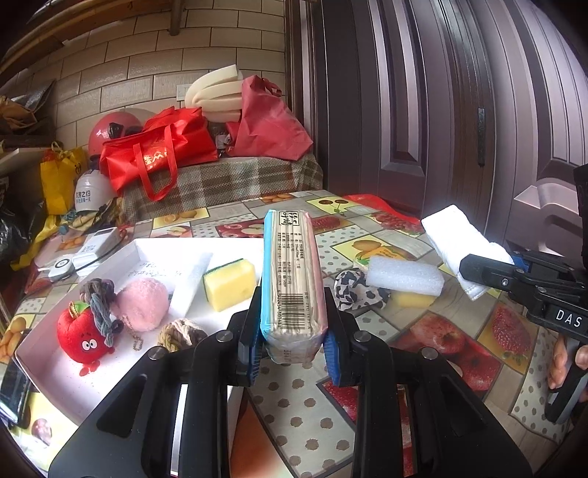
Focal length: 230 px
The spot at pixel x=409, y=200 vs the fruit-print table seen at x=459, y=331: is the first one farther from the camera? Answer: Yes.
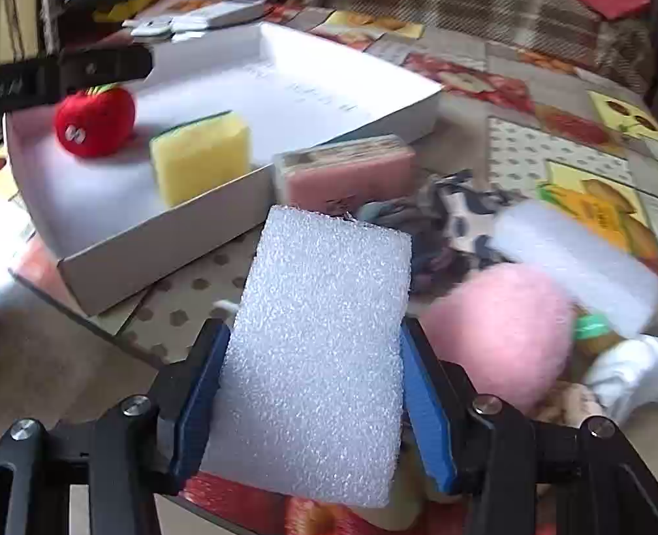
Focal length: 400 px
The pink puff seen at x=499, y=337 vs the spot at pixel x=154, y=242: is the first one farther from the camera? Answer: No.
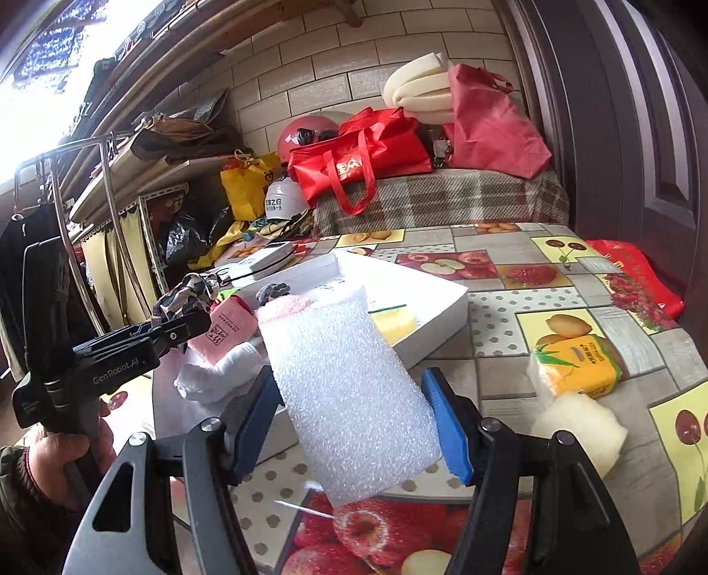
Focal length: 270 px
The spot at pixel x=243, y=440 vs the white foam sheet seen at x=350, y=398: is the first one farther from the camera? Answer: No.
